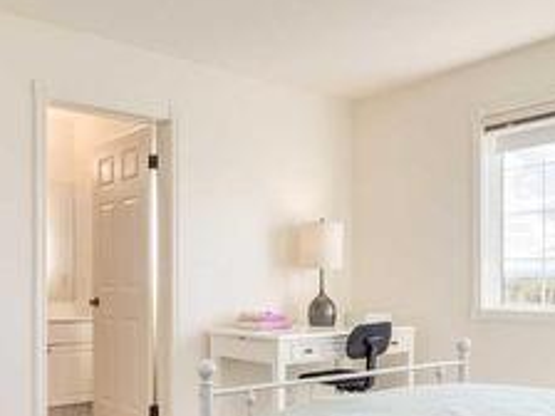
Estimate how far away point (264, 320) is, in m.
3.682
